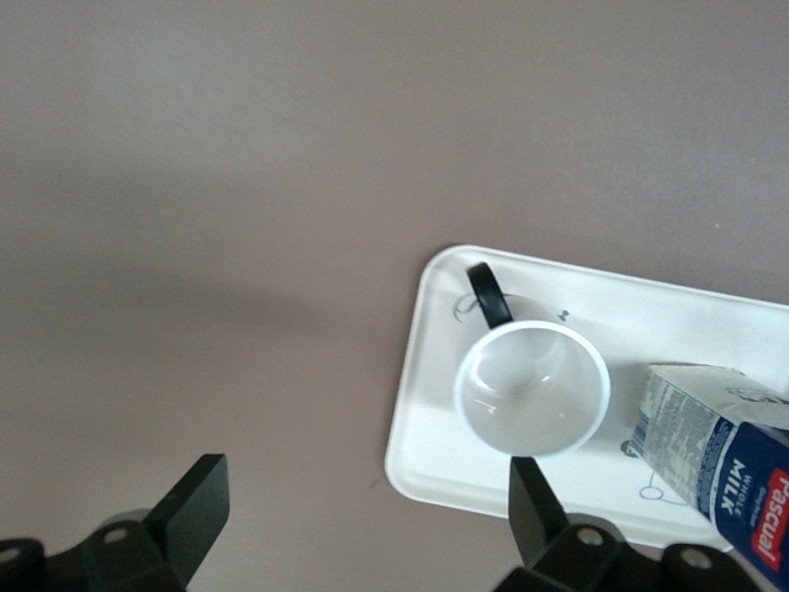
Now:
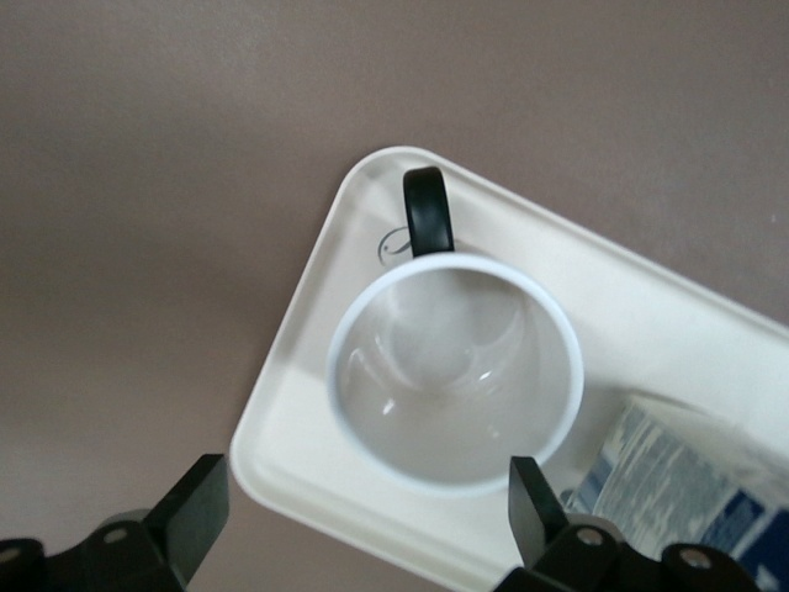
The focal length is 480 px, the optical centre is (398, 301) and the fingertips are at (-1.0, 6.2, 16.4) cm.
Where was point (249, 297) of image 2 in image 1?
[375, 364]
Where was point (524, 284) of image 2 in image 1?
[558, 329]
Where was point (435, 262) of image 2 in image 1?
[504, 329]
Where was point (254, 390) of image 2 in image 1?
[393, 424]
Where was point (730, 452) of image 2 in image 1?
[719, 392]
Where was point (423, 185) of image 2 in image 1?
[482, 280]
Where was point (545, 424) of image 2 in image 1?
[592, 405]
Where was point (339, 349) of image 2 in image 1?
[462, 392]
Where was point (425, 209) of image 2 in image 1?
[488, 294]
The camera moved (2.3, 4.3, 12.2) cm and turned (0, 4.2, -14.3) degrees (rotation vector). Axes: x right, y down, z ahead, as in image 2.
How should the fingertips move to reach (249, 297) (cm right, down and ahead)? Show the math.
Match in image 1: (375, 364)
Lens distortion: small
Corrected for the turn = (375, 364) rotated by (0, -4.2, 14.3) degrees = (325, 352)
Shift in x = 325 − 249 = 76 px
Pixels from centre = 325 − 398 = -73 px
Depth = (focal length × move right − pixels from centre × move ahead) ÷ shift = (480 × 2.3 − (-73) × 12.2) ÷ 76 = (1104 − (-890.6)) ÷ 76 = 1994.6 ÷ 76 = 26.2 cm
Right of the camera = (x − centre x) × depth ÷ focal length = (249 − 398) × 26.2 ÷ 480 = -8.1 cm
Down from the camera = (y − centre y) × depth ÷ focal length = (297 − 301) × 26.2 ÷ 480 = -0.2 cm
From the fingertips = (right, down, depth) − fingertips = (-8.1, -0.2, 26.2) − (-1.0, 6.2, 16.4) = (-7.1, -6.4, 9.8) cm
Between the fingers? no
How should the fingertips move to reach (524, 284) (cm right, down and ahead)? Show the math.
Match in image 1: (558, 329)
Lens distortion: small
Corrected for the turn = (558, 329) rotated by (0, -4.2, 14.3) degrees = (509, 362)
Shift in y = 362 − 284 = 78 px
Pixels from centre = 362 − 301 = 61 px
Depth = (focal length × move down − pixels from centre × move ahead) ÷ shift = (480 × 4.3 − 61 × 12.2) ÷ 78 = (2064 − 744.2) ÷ 78 = 1319.8 ÷ 78 = 16.9 cm
Right of the camera = (x − centre x) × depth ÷ focal length = (524 − 398) × 16.9 ÷ 480 = 4.4 cm
Down from the camera = (y − centre y) × depth ÷ focal length = (284 − 301) × 16.9 ÷ 480 = -0.6 cm
From the fingertips = (right, down, depth) − fingertips = (4.4, -0.6, 16.9) − (-1.0, 6.2, 16.4) = (5.4, -6.8, 0.5) cm
Between the fingers? no
